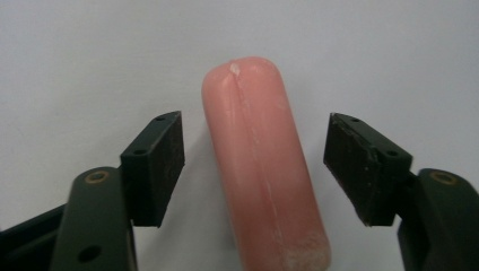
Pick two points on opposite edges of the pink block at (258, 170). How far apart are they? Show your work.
Actual size ~ 2.8 cm
Edges: (223, 180), (302, 158)
Size in the image = sqrt((302 - 223)**2 + (180 - 158)**2) = 82 px
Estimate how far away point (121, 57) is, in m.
0.136
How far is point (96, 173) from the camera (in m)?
0.071
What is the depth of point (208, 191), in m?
0.128
